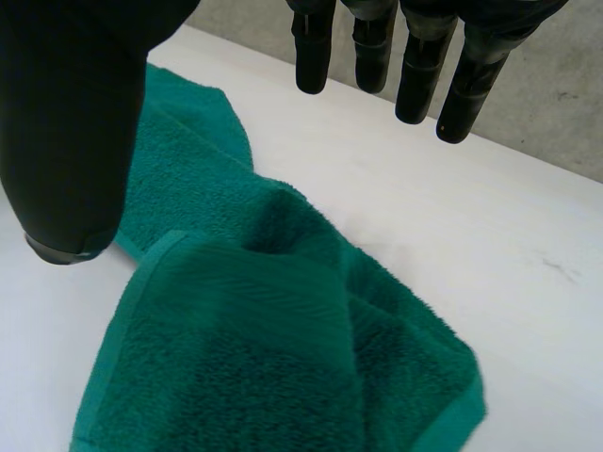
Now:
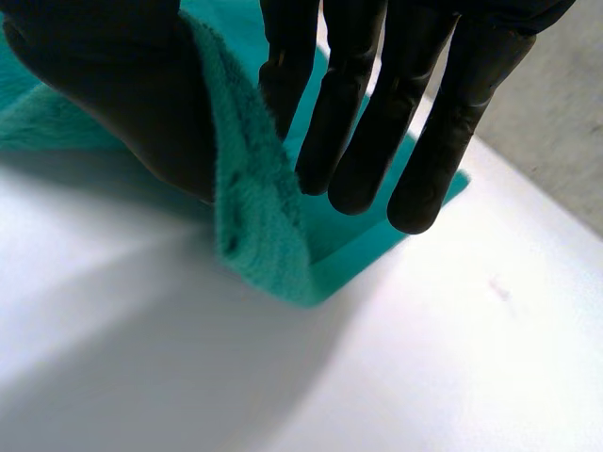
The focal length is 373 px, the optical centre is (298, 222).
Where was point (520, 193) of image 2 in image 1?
[521, 168]
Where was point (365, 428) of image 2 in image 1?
[527, 398]
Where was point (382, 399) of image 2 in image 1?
[526, 375]
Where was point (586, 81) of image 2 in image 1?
[541, 61]
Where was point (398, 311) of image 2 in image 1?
[500, 309]
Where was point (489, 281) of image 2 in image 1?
[541, 259]
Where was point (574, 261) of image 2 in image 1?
[587, 213]
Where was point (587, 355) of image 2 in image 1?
out of view
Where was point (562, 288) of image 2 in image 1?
[591, 242]
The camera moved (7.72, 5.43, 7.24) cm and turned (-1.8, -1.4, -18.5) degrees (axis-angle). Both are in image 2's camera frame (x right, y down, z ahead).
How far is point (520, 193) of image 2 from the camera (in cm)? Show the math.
Same point in image 1: (521, 168)
Lens distortion: small
With the camera's turn undone = (521, 168) rotated by (1.8, 1.4, 18.5) degrees = (542, 232)
Parallax in y = 232 − 193 = 39 px
Pixels from centre = 232 − 222 = 10 px
Depth = (focal length × move down − pixels from centre × move ahead) ÷ parallax = (373 × 5.43 − 10 × 7.24) ÷ 39 = (2025.39 − 72.4) ÷ 39 = 1952.99 ÷ 39 = 50.1 cm
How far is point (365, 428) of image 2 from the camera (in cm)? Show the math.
Same point in image 1: (527, 398)
Lens distortion: small
With the camera's turn undone = (527, 398) rotated by (1.8, 1.4, 18.5) degrees = (469, 451)
Parallax in x = 469 − 365 = 104 px
Pixels from centre = 469 − 298 = 171 px
Depth = (focal length × move right − pixels from centre × move ahead) ÷ parallax = (373 × 7.72 − 171 × 7.24) ÷ 104 = (2879.56 − 1238.04) ÷ 104 = 1641.52 ÷ 104 = 15.8 cm
